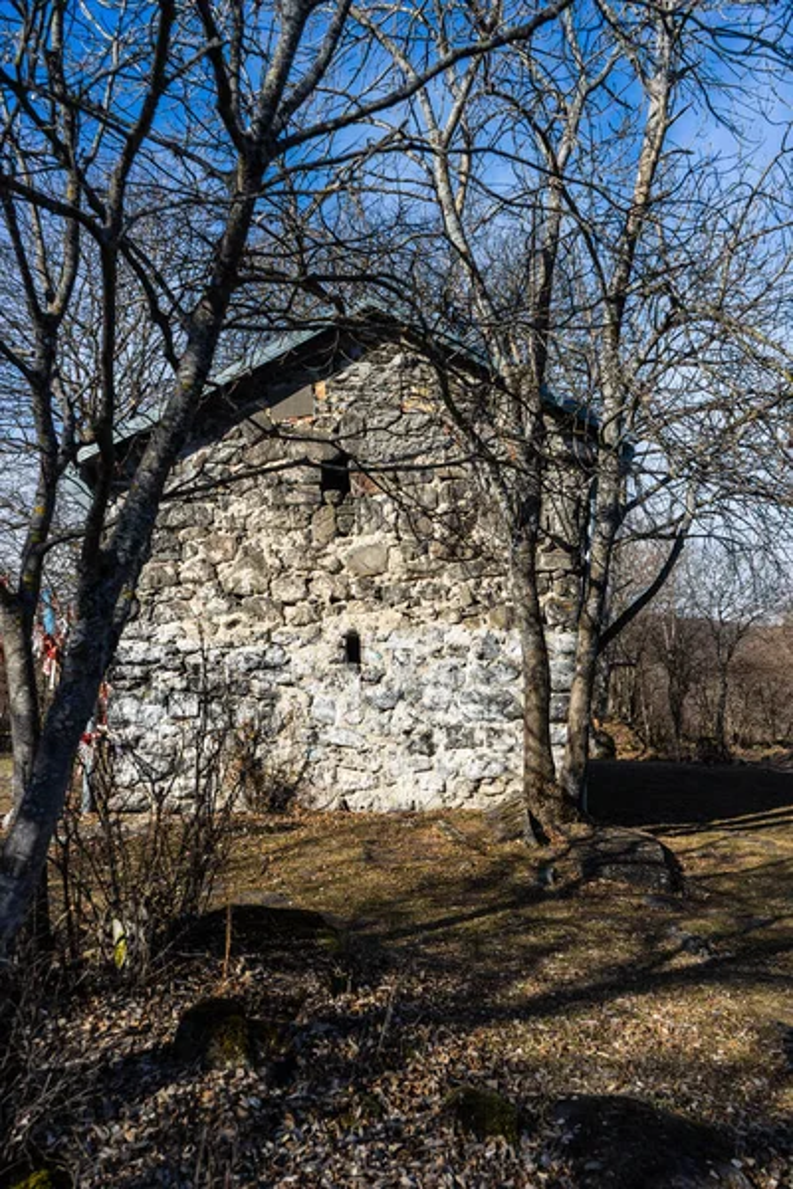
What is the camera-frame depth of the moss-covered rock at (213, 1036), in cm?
298.8
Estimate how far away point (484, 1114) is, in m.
2.752
